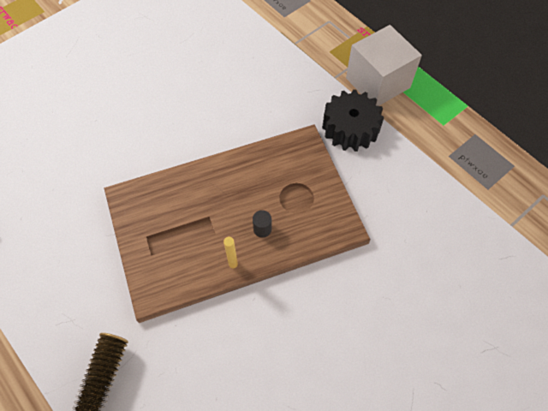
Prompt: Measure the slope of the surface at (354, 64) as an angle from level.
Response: 90°

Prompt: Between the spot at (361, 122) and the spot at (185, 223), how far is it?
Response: 15.8 centimetres

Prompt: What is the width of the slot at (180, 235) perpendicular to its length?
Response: 1.6 centimetres

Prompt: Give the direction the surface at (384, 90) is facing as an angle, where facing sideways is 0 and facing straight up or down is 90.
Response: 0°

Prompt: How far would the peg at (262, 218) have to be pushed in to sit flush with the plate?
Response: 1.8 centimetres

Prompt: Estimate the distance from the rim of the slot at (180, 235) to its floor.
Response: 0.5 centimetres

